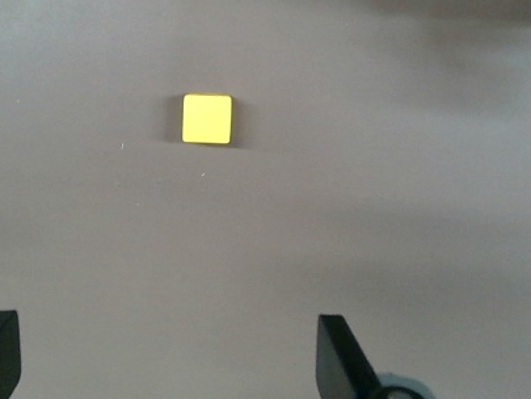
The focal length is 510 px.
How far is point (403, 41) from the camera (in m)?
0.559
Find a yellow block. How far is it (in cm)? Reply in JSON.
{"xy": [207, 113], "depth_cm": 52.9}
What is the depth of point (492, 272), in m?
0.589
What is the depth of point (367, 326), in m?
0.602
